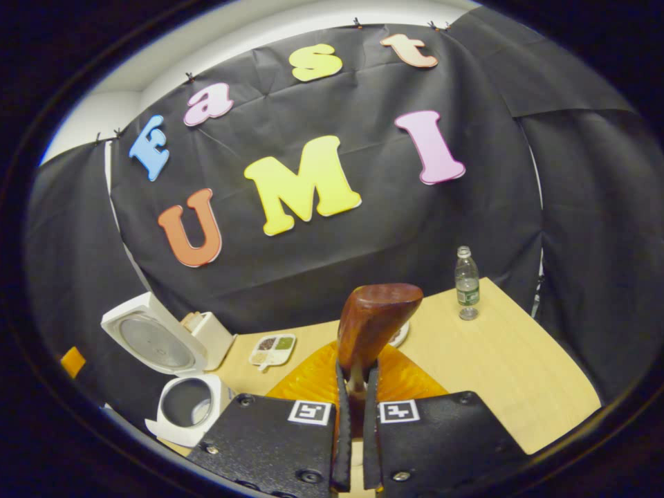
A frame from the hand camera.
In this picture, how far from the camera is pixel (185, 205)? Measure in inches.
That's 30.1 inches.

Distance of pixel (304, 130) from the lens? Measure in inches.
I'd estimate 27.3 inches.

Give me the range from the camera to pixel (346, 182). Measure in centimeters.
About 72.4 centimeters.

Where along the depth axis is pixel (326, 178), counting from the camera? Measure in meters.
Roughly 0.727 meters.

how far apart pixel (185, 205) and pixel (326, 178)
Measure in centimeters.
Best guess: 60.0 centimeters.

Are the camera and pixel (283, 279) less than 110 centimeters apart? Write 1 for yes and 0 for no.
1

